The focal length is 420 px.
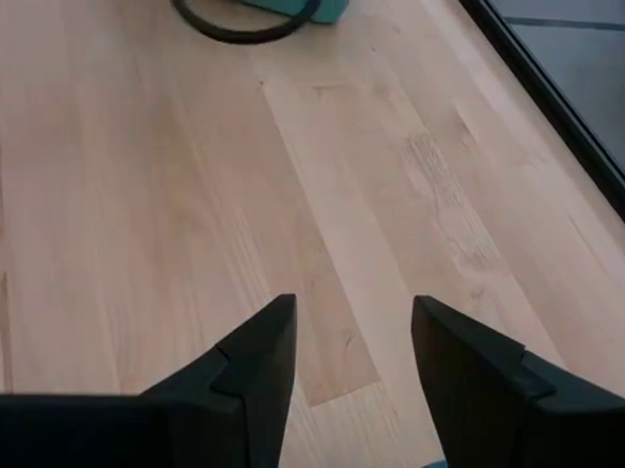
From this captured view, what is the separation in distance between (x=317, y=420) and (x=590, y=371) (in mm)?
206

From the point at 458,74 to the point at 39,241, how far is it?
16.16 inches

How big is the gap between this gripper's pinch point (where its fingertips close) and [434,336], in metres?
0.024

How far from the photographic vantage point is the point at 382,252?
30.2 centimetres

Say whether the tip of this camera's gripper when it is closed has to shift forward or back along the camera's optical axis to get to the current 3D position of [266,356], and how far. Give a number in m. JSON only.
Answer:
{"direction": "back", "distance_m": 0.039}

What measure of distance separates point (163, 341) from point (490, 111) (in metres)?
0.374

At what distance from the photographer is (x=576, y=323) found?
0.316 m

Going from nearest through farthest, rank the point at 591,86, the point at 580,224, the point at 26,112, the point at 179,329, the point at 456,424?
the point at 456,424
the point at 179,329
the point at 26,112
the point at 580,224
the point at 591,86

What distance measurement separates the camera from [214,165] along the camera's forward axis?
0.996 feet

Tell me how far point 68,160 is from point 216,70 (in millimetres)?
142

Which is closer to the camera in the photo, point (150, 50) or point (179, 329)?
point (179, 329)

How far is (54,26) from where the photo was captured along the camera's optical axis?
13.10 inches

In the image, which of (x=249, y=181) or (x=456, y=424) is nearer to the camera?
(x=456, y=424)

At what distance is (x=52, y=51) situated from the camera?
320 millimetres

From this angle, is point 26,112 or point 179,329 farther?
point 26,112

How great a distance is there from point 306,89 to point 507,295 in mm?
237

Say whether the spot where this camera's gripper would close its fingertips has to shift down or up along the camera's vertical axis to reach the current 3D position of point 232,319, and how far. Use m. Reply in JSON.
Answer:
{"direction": "down", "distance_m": 0.031}

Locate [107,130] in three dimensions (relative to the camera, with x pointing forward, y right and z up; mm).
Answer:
(296, -143, 72)

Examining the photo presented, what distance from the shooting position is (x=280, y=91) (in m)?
0.360

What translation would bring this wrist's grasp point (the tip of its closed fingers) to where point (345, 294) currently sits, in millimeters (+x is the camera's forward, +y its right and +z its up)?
(170, 10, -21)

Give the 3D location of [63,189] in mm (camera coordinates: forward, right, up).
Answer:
(265, -157, 28)

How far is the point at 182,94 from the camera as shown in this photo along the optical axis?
1.084ft

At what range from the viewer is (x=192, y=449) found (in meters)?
0.039

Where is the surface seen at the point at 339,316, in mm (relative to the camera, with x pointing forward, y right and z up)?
(269, 17, -53)

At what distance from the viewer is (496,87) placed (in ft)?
1.480

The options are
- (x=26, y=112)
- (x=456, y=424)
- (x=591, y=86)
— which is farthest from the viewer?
(x=591, y=86)
